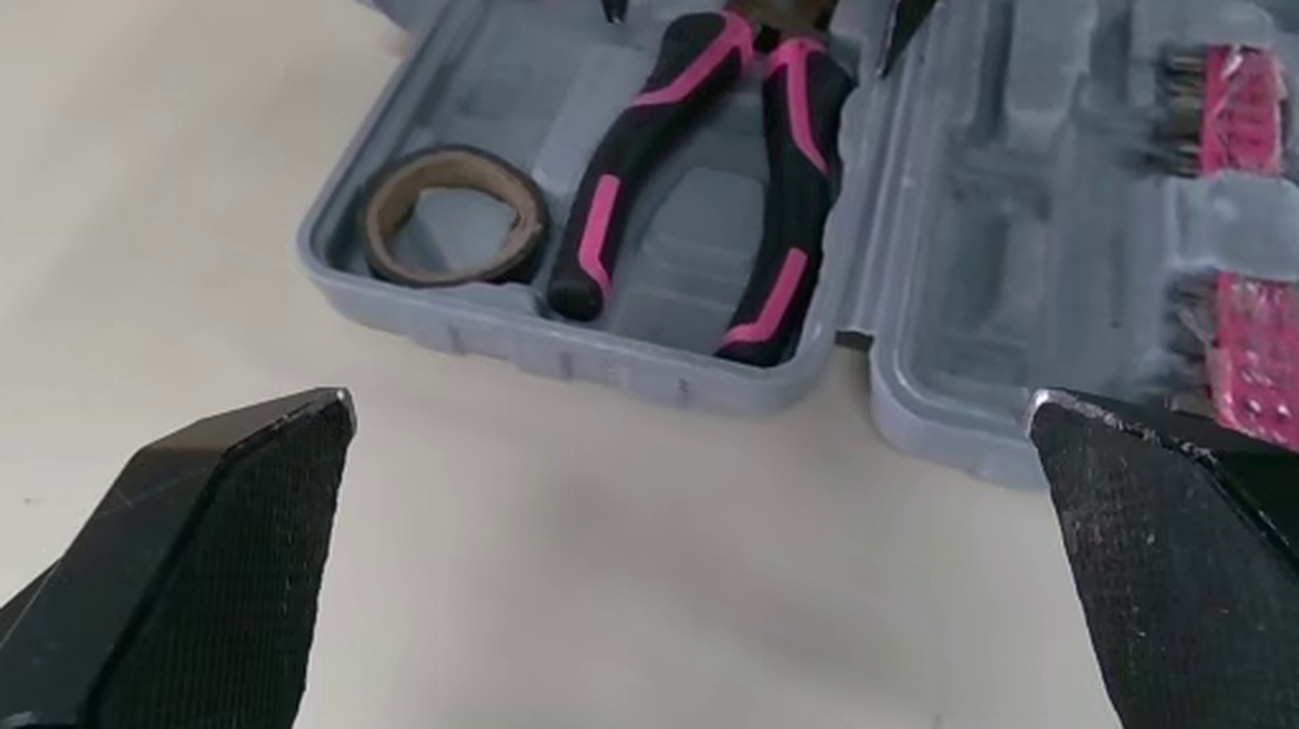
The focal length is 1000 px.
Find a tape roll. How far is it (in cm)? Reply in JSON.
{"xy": [451, 168], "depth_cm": 24.3}
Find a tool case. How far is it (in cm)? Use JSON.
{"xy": [1009, 246], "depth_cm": 23.1}
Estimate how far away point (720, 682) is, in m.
0.184
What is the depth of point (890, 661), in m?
0.186
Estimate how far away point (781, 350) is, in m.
0.213
